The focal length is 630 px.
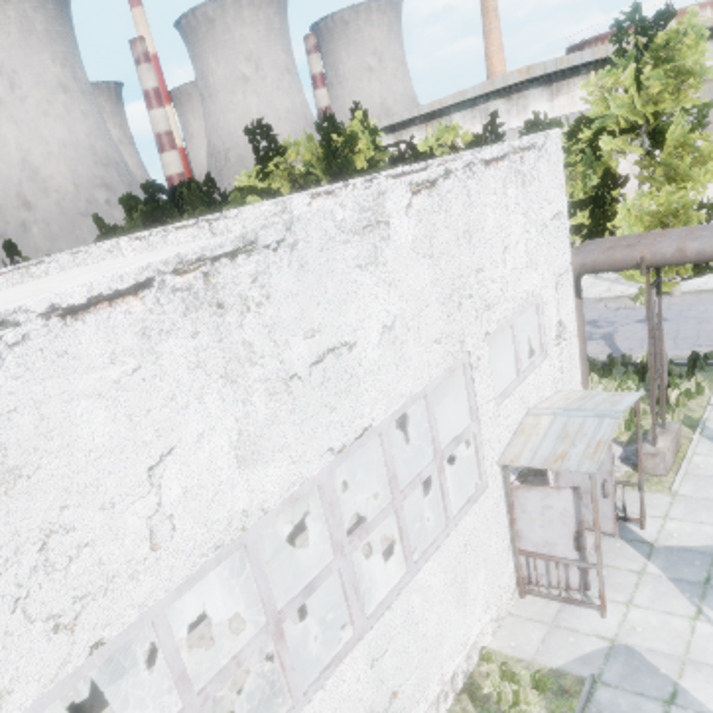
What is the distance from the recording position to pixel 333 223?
24.6 feet

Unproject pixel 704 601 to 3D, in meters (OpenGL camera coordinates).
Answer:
(5.92, -4.30, -11.45)

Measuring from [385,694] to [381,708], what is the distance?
0.18 metres

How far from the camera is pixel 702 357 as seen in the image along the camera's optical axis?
2083cm

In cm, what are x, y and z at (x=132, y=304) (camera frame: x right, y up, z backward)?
(-189, 43, -516)

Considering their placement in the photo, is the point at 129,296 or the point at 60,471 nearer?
the point at 60,471

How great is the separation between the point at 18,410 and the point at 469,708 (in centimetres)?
876

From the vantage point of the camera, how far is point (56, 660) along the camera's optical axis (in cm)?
443

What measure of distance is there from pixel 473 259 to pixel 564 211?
4432 millimetres

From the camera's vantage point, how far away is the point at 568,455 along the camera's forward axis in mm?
10967

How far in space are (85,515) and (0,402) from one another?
1.14 m

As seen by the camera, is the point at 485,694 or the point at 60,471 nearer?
the point at 60,471

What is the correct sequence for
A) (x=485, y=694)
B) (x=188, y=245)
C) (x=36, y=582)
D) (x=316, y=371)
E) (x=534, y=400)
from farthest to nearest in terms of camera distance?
(x=188, y=245) → (x=534, y=400) → (x=485, y=694) → (x=316, y=371) → (x=36, y=582)

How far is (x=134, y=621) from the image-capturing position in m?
5.09

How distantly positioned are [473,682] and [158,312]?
851 centimetres

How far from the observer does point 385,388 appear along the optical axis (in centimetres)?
839

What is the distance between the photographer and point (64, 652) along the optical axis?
449 centimetres

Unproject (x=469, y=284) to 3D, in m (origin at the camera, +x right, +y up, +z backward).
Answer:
(1.70, 1.07, -10.45)

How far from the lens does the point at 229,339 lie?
239 inches

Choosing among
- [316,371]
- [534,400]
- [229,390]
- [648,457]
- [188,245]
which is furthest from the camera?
[188,245]

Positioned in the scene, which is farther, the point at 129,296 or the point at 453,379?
the point at 453,379

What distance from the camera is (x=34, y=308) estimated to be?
14.5 ft

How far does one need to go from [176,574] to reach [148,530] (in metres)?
0.55
